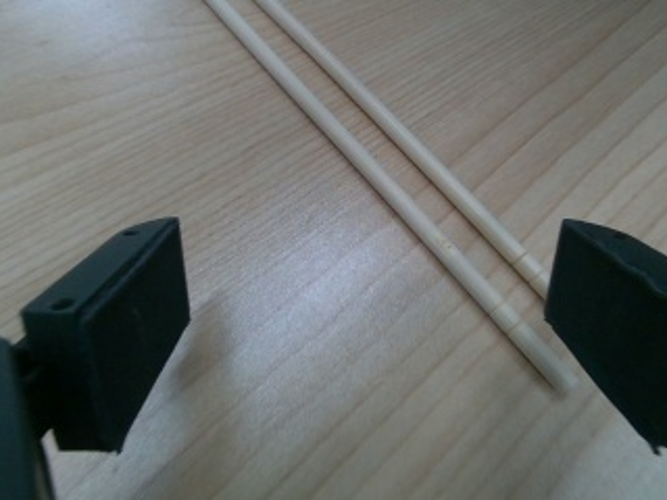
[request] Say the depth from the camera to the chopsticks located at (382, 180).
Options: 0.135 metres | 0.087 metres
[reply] 0.135 metres
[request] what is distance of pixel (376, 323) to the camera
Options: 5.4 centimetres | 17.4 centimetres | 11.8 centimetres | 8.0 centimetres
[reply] 11.8 centimetres
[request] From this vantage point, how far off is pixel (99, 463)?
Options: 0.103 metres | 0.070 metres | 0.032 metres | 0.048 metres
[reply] 0.103 metres
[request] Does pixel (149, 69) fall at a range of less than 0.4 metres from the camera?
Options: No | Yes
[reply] Yes
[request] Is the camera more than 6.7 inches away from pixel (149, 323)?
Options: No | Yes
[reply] No
